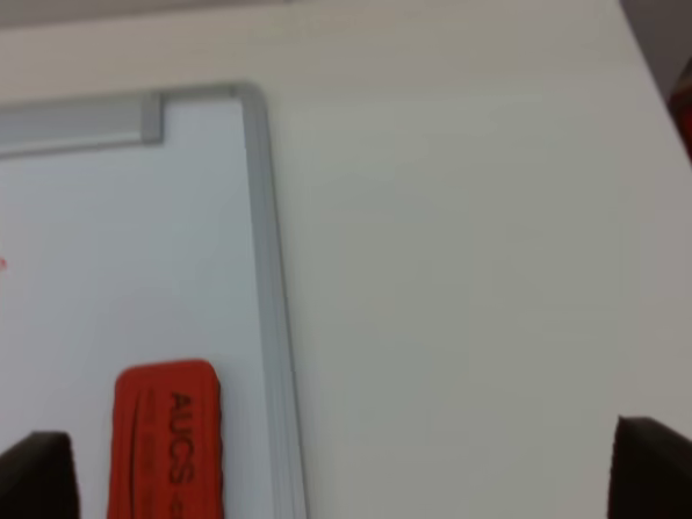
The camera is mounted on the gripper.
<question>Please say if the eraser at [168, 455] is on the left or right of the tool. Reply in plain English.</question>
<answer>Hmm, left.</answer>
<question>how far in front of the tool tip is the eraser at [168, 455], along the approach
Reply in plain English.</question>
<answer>About 0.202 meters along the axis.</answer>
